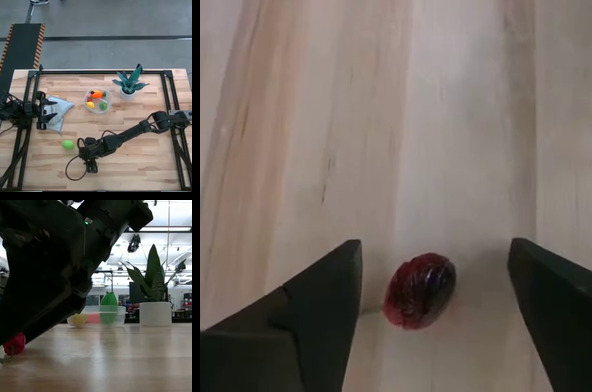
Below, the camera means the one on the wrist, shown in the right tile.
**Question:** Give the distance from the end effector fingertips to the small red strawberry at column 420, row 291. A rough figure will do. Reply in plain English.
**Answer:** I estimate 2 cm.

